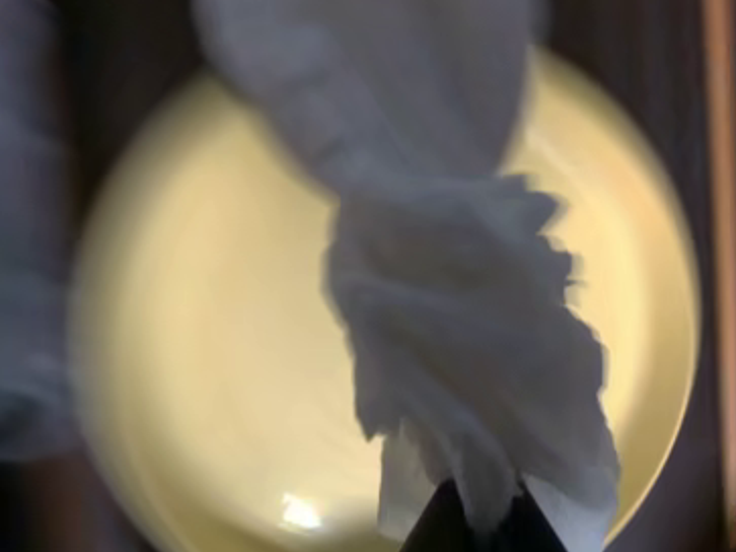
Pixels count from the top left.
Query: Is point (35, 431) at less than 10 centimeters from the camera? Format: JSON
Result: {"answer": false}
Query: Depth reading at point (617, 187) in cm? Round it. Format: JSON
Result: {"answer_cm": 22}
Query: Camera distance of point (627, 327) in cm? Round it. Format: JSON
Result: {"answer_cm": 23}
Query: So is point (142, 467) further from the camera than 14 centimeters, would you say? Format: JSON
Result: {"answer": true}
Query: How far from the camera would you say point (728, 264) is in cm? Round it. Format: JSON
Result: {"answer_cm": 24}
